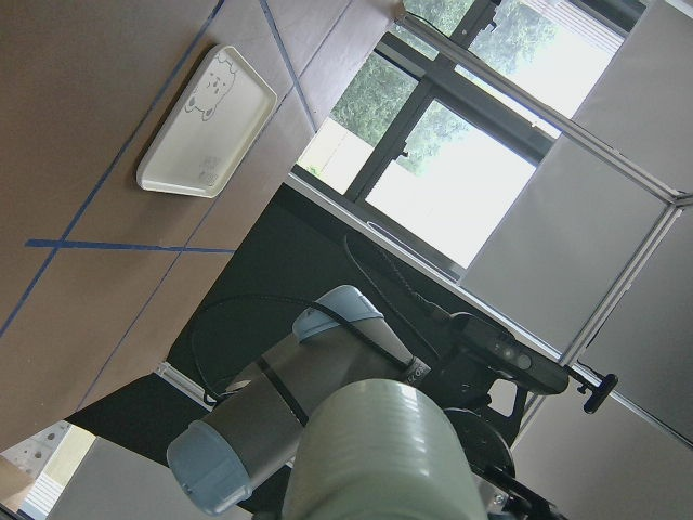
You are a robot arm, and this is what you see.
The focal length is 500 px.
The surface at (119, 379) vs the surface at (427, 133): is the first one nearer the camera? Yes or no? Yes
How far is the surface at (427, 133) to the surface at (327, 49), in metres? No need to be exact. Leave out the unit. 1.82
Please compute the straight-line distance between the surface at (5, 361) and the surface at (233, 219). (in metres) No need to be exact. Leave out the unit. 0.60
